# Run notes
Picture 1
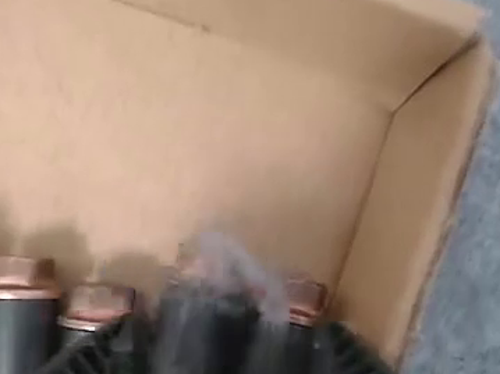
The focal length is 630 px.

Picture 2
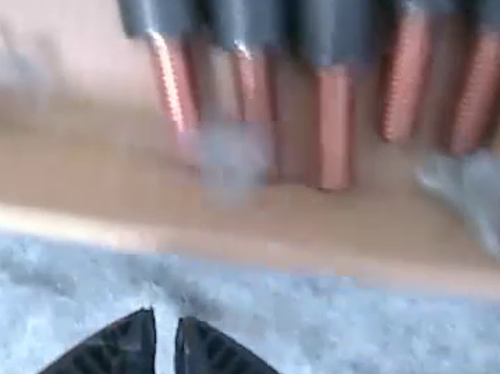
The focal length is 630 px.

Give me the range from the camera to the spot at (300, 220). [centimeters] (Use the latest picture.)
About 13.9 cm.

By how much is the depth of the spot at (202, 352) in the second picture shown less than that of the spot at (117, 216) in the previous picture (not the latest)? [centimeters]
3.6 cm.

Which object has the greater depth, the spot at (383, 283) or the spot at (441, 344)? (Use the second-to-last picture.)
The spot at (441, 344).

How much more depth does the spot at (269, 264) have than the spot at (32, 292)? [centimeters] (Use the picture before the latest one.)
About 2.1 cm.

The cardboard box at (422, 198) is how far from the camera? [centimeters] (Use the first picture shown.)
About 12.7 cm.

